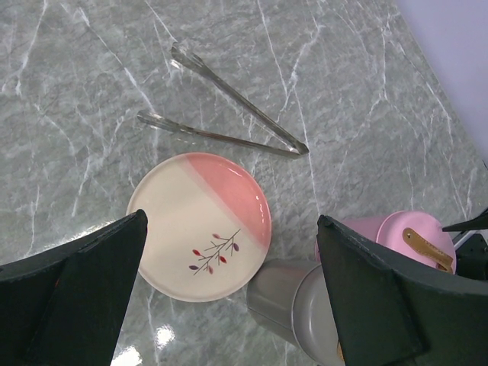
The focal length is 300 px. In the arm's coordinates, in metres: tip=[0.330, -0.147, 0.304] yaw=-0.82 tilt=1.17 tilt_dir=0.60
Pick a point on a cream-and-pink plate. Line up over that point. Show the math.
Cream-and-pink plate: at (206, 207)
Spot straight below the gripper: (169, 247)
Error right in the image: about 0.048 m
Error up in the image: about 0.058 m
Image right, in the arm's axes = (cos(yaw), sin(yaw)) = (cos(-0.82), sin(-0.82)) = (0.682, -0.731)
Image up, in the arm's axes = (-sin(yaw), cos(yaw)) = (0.731, 0.682)
Move = error right * image right + error up * image up = 0.048 * (0.682, -0.731) + 0.058 * (0.731, 0.682) = (0.075, 0.004) m
Target = tip + move = (0.330, -0.147) + (0.075, 0.004) = (0.405, -0.143) m
Length of the move = sqrt(0.075^2 + 0.004^2) = 0.075 m
Already lined up (within 0.02 m)? 0.075 >= 0.02, so no
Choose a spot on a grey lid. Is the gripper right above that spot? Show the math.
Grey lid: at (313, 319)
Spot straight below the gripper: (169, 247)
Error right in the image: about 0.126 m
Error up in the image: about -0.073 m
Image right, in the arm's axes = (cos(yaw), sin(yaw)) = (cos(-0.82), sin(-0.82)) = (0.682, -0.731)
Image up, in the arm's axes = (-sin(yaw), cos(yaw)) = (0.731, 0.682)
Move = error right * image right + error up * image up = 0.126 * (0.682, -0.731) + (-0.073) * (0.731, 0.682) = (0.033, -0.142) m
Target = tip + move = (0.330, -0.147) + (0.033, -0.142) = (0.363, -0.289) m
Length of the move = sqrt(0.033^2 + (-0.142)^2) = 0.146 m
Lined up (within 0.02 m)? 0.146 >= 0.02, so no
